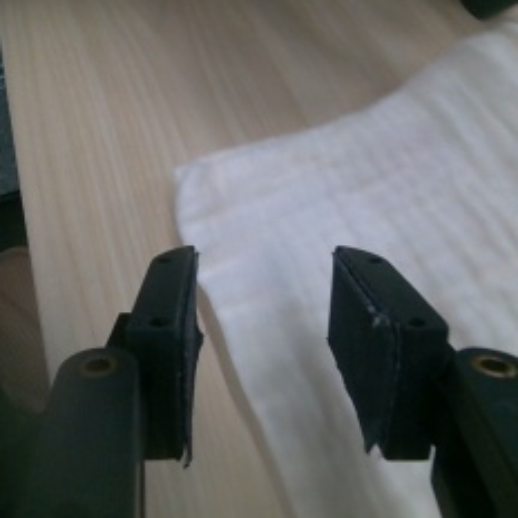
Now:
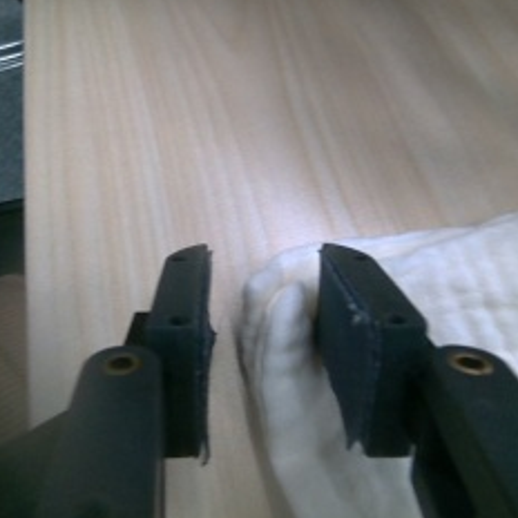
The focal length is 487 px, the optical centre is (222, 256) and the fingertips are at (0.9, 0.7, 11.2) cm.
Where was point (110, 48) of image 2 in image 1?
[70, 50]
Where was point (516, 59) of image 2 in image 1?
[366, 23]
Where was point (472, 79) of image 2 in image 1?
[336, 44]
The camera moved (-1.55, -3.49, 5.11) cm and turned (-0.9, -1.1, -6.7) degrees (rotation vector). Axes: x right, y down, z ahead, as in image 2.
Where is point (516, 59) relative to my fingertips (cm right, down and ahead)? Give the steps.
Match in image 1: (366, 23)
Lens distortion: small
Corrected for the turn = (366, 23) rotated by (0.9, 1.1, 6.7) degrees = (404, 31)
Disparity in x = 404 - 516 = -112 px
Pixels from centre = 404 - 222 = 182 px
Depth = (focal length × move right - pixels from centre × move ahead) / disparity = (487 × (-1.55) - 182 × 5.11) / (-112) = (-754.85 - 930.02) / (-112) = -1684.87 / (-112) = 15.0 cm
Right of the camera = (x - centre x) × depth / focal length = (516 - 222) × 15.0 / 487 = 9.1 cm
Down from the camera = (y - centre y) × depth / focal length = (59 - 256) × 15.0 / 487 = -6.1 cm
Offset = (right, down, depth) - fingertips = (9.1, -6.1, 15.0) - (0.9, 0.7, 11.2) = (8.2, -6.8, 3.8) cm
Between the fingers? no
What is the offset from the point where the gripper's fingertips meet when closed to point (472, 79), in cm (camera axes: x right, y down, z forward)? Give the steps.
Match in image 1: (336, 44)
Lens distortion: small
Corrected for the turn = (336, 44) rotated by (0.9, 1.1, 6.7) degrees = (371, 49)
Disparity in x = 371 - 472 = -101 px
Pixels from centre = 371 - 222 = 149 px
Depth = (focal length × move right - pixels from centre × move ahead) / disparity = (487 × (-1.55) - 149 × 5.11) / (-101) = (-754.85 - 761.39) / (-101) = -1516.24 / (-101) = 15.0 cm
Right of the camera = (x - centre x) × depth / focal length = (472 - 222) × 15.0 / 487 = 7.7 cm
Down from the camera = (y - centre y) × depth / focal length = (79 - 256) × 15.0 / 487 = -5.5 cm
Offset = (right, down, depth) - fingertips = (7.7, -5.5, 15.0) - (0.9, 0.7, 11.2) = (6.8, -6.2, 3.8) cm
Between the fingers? no
